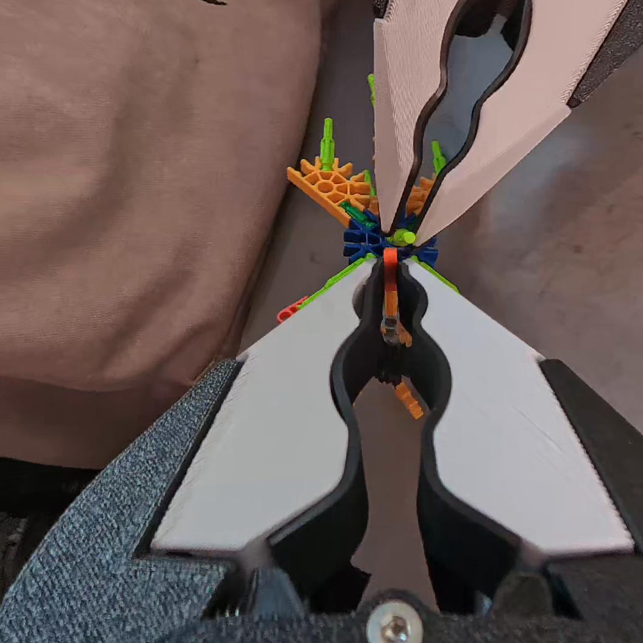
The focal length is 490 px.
which is deeper the spot at pixel (352, 388) or the spot at pixel (626, 475)
Answer: spot at pixel (352, 388)
which is deeper the spot at pixel (317, 329) or the spot at pixel (347, 91)
Answer: spot at pixel (347, 91)
which is deeper the spot at pixel (209, 450) or the spot at pixel (179, 129)
Answer: spot at pixel (179, 129)
